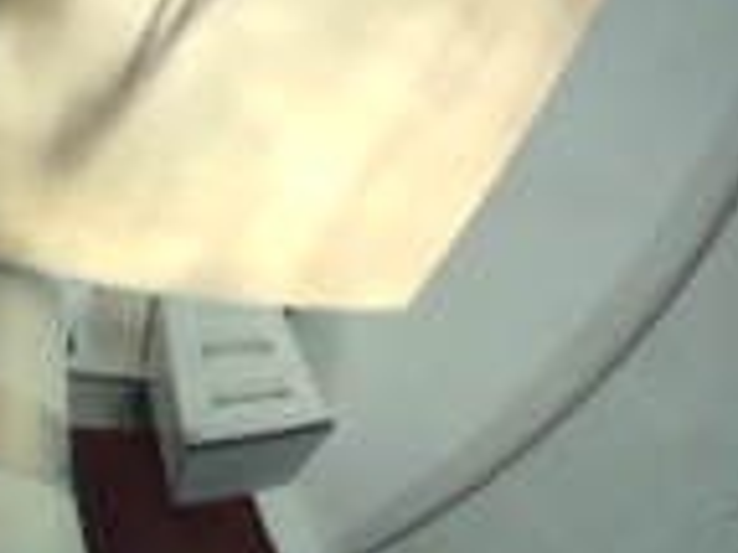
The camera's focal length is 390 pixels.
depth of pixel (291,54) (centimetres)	17.5
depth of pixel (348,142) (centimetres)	23.5
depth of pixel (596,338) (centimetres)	68.4
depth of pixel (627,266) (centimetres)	63.2
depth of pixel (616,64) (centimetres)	58.2
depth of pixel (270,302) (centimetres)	31.3
